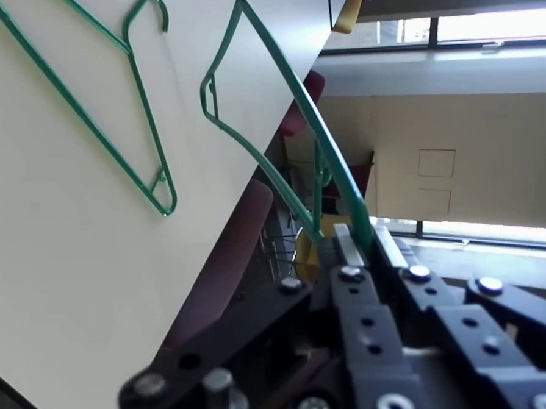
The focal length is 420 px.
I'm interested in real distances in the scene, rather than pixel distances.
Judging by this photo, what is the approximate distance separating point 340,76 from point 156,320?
2.923 metres

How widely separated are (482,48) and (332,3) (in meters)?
2.167

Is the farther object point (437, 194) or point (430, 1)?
point (437, 194)

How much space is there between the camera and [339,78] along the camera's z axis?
3.198m

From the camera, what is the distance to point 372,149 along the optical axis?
315.7 centimetres

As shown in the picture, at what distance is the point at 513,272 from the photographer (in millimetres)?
4094

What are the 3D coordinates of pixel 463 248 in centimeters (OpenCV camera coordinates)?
(203.0, 46.8, 443.1)

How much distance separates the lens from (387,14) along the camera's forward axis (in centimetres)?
301.3

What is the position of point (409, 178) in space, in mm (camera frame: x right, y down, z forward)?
(1055, -199, 3220)

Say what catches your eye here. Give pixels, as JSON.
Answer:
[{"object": "green plastic hanger", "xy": [315, 119]}]

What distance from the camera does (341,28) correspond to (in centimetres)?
170.7

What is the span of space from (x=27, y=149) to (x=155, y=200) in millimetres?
206

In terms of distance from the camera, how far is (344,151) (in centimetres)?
323.3

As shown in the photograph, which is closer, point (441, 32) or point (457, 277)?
point (441, 32)

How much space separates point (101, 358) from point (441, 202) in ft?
10.314

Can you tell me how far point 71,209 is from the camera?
1.503 ft

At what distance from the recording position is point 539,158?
2.803 metres

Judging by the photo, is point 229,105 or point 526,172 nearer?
point 229,105
